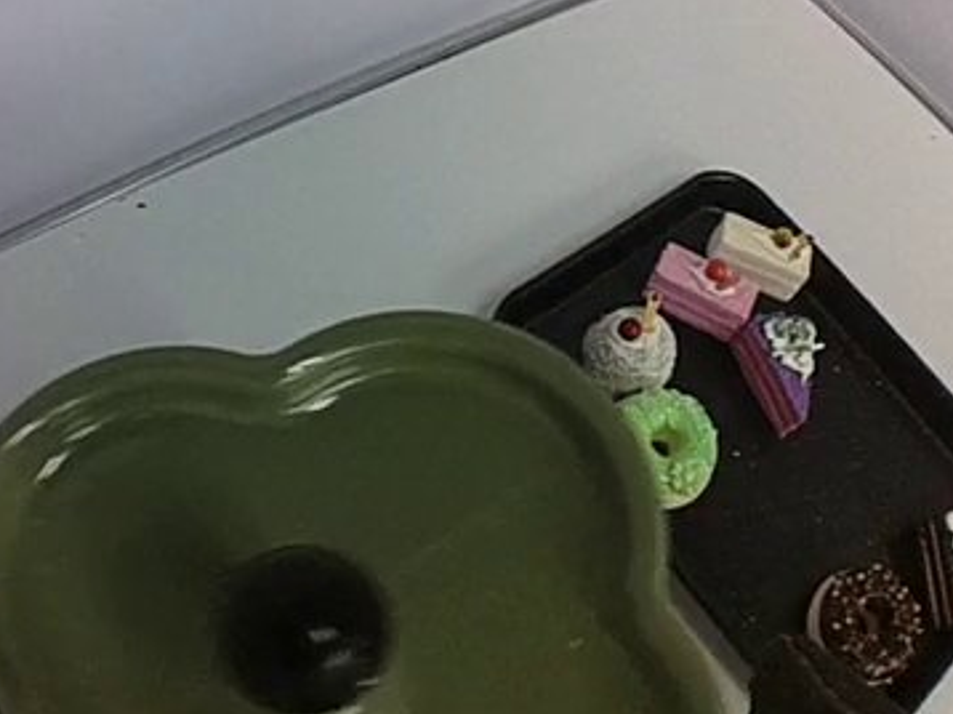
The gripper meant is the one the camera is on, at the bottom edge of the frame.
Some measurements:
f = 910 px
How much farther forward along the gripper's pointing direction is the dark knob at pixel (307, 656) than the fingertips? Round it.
Roughly 0.07 metres ahead of the tips.
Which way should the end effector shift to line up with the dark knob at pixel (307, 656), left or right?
My answer: left.
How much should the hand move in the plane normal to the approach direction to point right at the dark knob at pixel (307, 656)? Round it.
Shift 0.02 metres to the left and 0.08 metres down.
